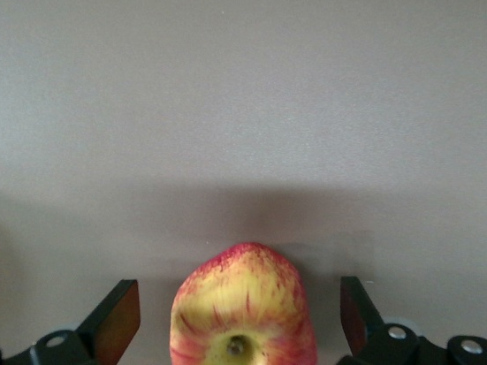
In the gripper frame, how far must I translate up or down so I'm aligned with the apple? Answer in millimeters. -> 2 mm down
